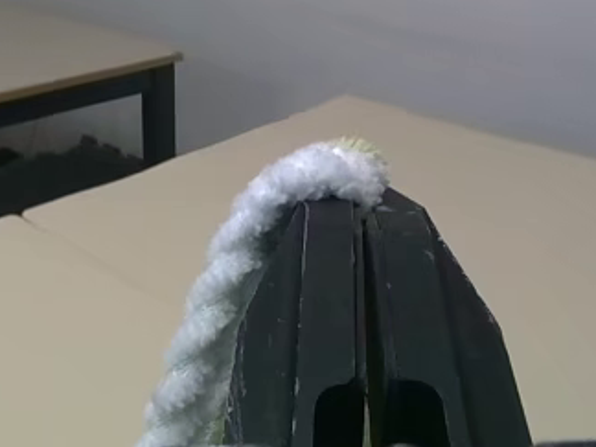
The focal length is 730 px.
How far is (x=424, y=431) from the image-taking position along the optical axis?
8.4cm

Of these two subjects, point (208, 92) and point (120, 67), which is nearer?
point (120, 67)

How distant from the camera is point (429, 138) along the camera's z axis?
101.3 centimetres

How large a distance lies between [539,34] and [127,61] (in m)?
0.723

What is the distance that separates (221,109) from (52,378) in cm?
129.6

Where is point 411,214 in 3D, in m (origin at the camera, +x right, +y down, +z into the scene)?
(0.017, -0.002, 0.113)

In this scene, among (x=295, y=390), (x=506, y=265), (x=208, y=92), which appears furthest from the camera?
(x=208, y=92)

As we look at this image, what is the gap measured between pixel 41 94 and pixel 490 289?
0.846 meters

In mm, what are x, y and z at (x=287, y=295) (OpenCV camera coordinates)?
(-1, 9, 96)

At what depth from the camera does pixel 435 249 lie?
0.105m

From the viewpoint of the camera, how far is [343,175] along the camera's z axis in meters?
0.119

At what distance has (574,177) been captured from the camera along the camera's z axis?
907mm

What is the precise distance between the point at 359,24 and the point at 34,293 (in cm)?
98.3

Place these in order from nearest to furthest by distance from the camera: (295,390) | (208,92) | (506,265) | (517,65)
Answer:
(295,390) < (506,265) < (517,65) < (208,92)

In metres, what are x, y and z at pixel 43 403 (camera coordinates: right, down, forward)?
(-0.169, 0.119, 0.495)

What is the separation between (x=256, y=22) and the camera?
5.180 ft

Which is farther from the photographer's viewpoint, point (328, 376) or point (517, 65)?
point (517, 65)

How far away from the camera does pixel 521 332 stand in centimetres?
60.1

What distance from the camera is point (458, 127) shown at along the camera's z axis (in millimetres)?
1062

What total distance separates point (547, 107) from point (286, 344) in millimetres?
1255

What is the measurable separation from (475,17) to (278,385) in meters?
1.278

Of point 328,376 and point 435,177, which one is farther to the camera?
point 435,177

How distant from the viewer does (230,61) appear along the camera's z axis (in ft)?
5.491
